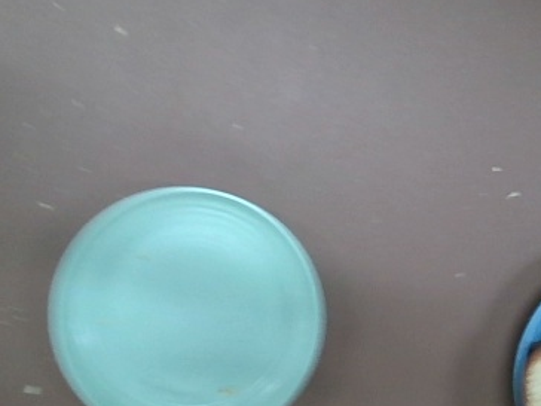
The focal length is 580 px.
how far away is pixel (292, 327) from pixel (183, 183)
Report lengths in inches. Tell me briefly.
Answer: Roughly 5.5 inches in a straight line.
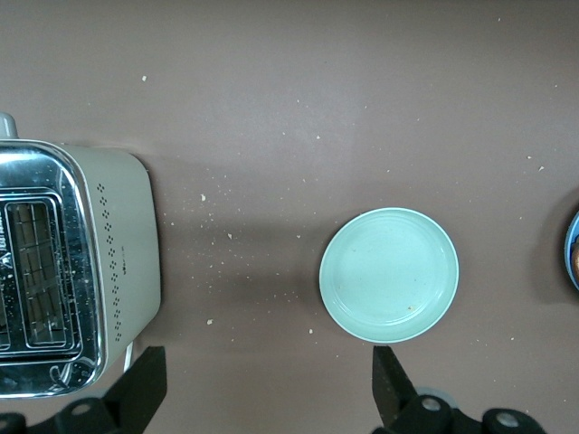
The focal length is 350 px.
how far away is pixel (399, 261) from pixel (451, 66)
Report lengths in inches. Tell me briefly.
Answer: Roughly 11.0 inches in a straight line.
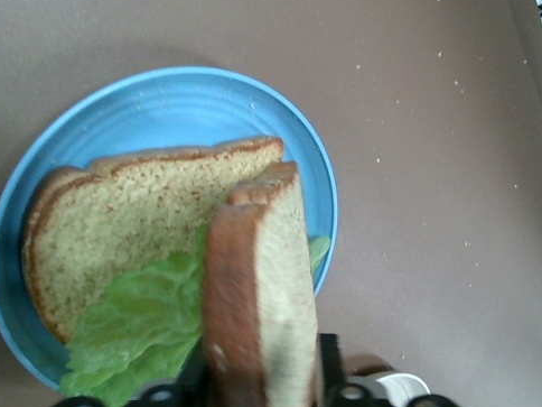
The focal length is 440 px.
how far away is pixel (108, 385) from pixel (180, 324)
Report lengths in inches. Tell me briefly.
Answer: Roughly 1.4 inches in a straight line.
